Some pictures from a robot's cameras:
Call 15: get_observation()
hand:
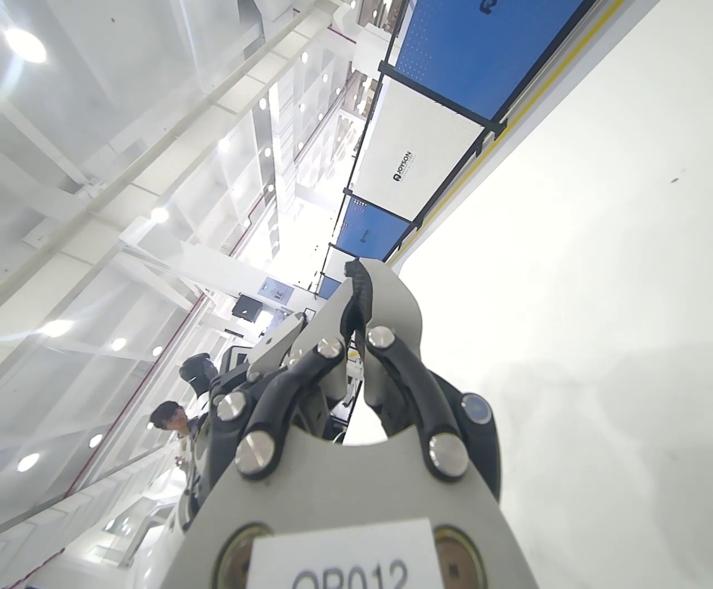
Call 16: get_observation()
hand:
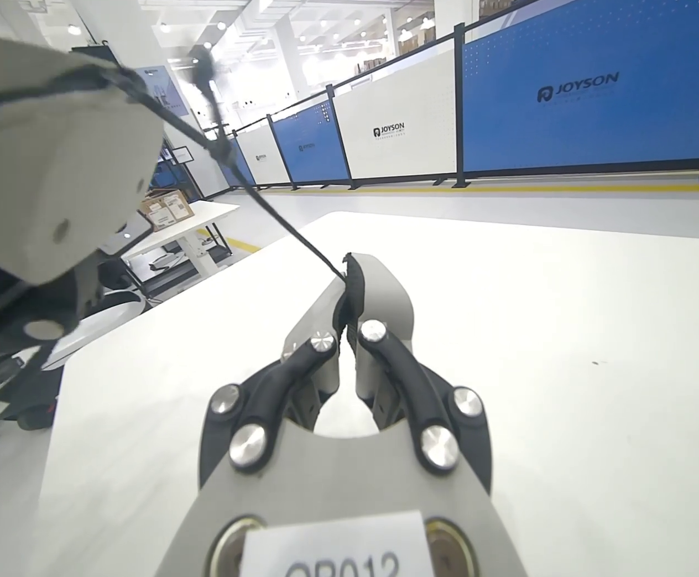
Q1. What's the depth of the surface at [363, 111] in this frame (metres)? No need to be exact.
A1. 2.4

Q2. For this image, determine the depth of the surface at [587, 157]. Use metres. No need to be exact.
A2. 1.6

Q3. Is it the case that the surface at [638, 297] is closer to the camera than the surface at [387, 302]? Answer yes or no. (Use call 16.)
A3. No.

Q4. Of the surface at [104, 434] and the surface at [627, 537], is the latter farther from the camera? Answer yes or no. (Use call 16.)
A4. No.

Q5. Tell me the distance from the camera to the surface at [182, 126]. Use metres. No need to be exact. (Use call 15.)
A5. 5.9

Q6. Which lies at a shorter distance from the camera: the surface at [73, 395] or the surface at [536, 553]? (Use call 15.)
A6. surface at [536, 553]

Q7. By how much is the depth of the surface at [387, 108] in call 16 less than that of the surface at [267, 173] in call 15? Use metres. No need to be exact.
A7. 6.1

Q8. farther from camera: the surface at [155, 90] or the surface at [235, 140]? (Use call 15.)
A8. surface at [235, 140]

